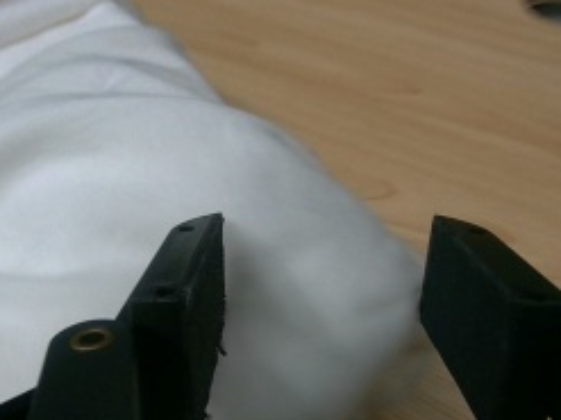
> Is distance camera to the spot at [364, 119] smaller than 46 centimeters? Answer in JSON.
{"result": true}
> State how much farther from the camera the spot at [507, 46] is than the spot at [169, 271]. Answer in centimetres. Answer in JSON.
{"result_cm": 18.1}
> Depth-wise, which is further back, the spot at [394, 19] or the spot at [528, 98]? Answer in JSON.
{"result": "spot at [394, 19]"}
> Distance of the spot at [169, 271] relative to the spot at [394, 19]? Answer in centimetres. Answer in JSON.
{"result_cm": 25.3}
